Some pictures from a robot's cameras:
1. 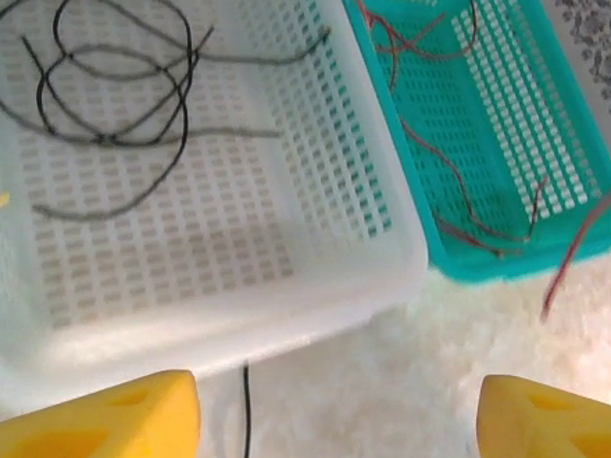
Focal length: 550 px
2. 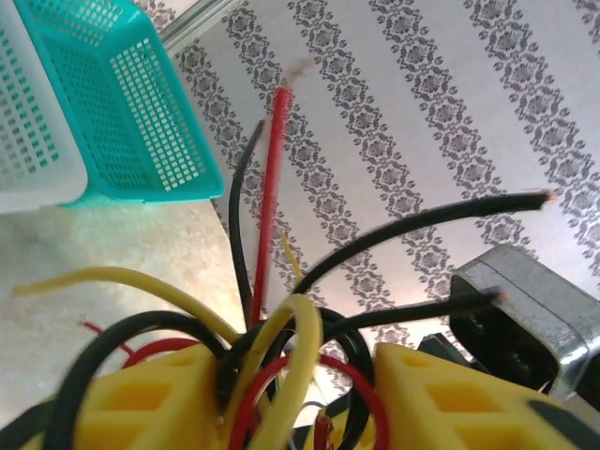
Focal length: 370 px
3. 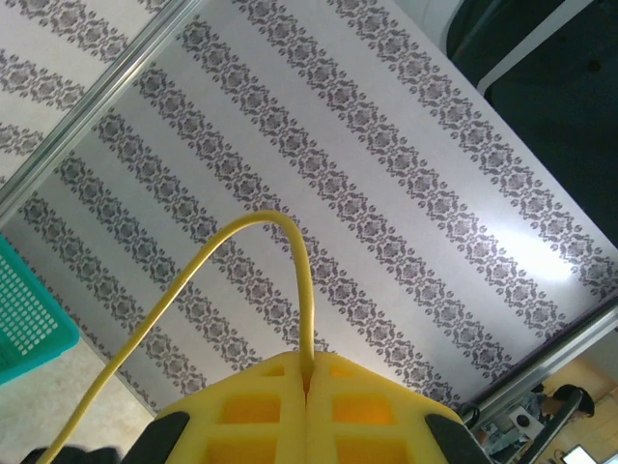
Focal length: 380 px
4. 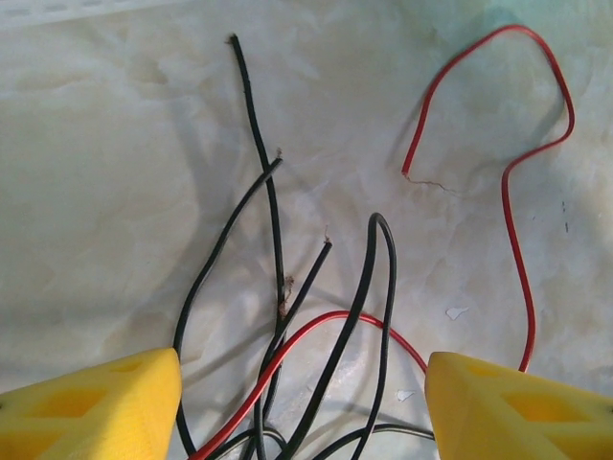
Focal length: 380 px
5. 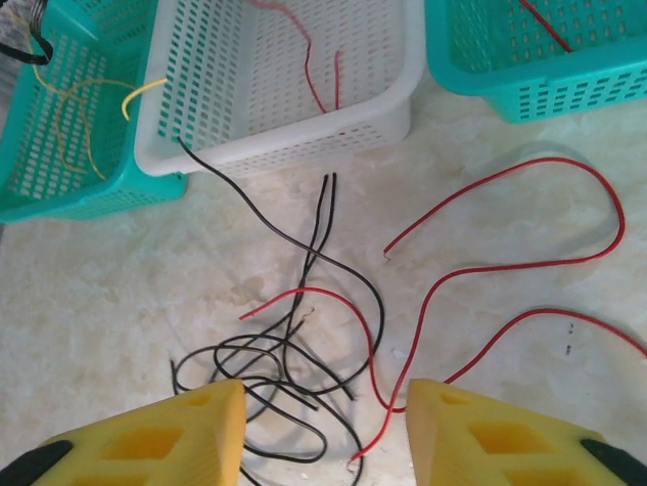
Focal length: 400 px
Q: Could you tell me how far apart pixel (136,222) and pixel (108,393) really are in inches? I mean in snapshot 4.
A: 3.3 inches.
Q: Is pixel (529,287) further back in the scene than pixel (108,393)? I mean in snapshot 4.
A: Yes.
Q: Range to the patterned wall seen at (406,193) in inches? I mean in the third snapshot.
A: 30.0 inches.
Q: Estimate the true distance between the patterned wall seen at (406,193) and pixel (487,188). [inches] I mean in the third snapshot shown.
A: 6.2 inches.
